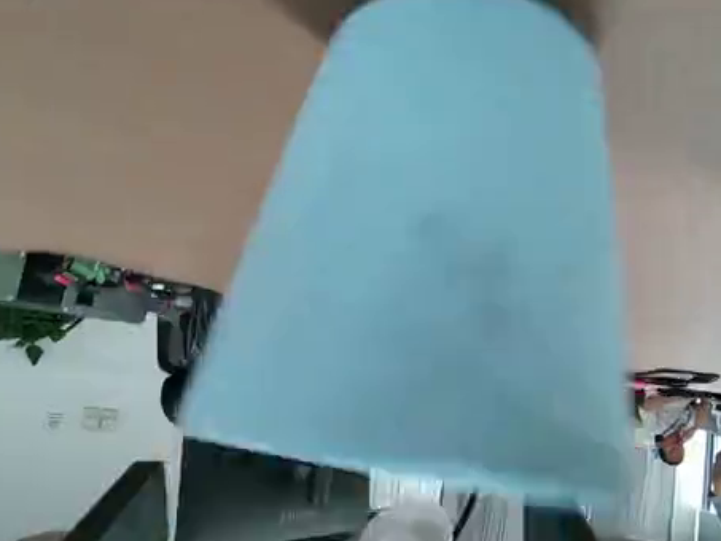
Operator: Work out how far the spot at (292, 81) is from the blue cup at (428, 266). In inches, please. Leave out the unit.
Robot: 3.5
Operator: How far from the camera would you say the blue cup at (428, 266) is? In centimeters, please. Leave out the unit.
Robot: 8.2
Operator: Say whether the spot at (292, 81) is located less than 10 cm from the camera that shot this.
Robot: no
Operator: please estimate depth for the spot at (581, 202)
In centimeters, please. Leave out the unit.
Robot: 9.4
